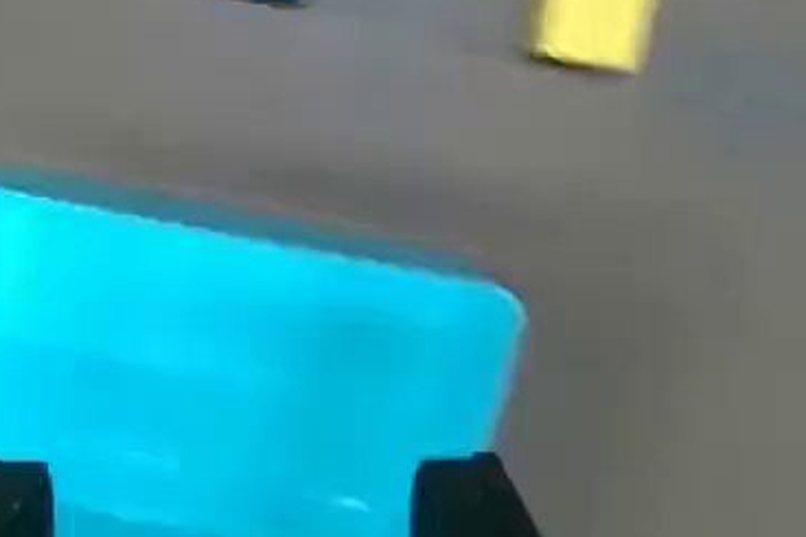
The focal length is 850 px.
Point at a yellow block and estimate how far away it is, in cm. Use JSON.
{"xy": [594, 20], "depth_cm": 44.8}
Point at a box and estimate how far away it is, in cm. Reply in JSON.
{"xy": [233, 389], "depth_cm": 54.7}
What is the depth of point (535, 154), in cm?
51.1
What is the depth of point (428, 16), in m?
0.499
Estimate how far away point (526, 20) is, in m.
0.496
